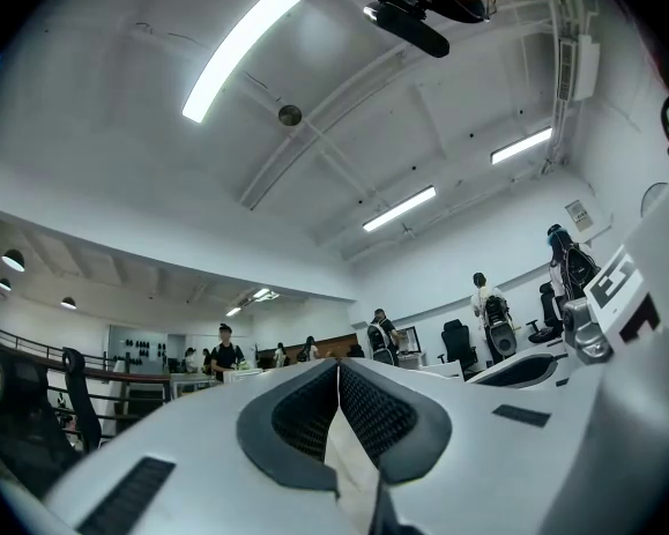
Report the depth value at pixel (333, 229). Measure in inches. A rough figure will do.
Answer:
133
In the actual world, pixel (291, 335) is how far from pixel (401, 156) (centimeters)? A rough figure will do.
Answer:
519
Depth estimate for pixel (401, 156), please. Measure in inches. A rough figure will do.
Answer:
85
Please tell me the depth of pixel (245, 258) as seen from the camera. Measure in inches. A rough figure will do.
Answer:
84
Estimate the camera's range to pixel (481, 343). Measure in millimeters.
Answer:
2342
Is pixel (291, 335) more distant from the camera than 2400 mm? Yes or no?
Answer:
yes
